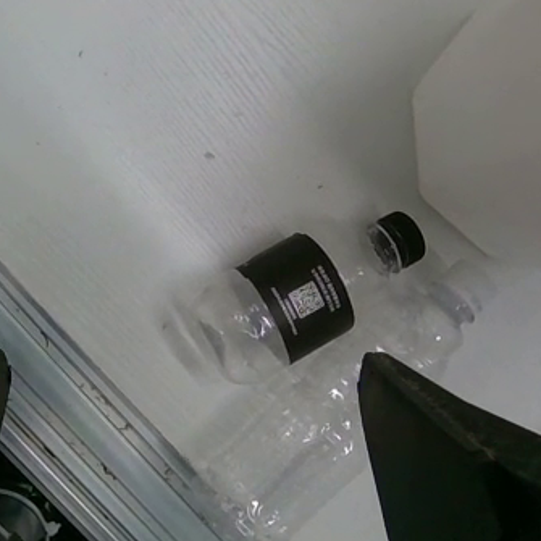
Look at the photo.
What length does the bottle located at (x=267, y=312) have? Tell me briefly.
It comes to about 146 mm.
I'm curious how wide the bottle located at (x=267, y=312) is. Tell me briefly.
About 60 mm across.
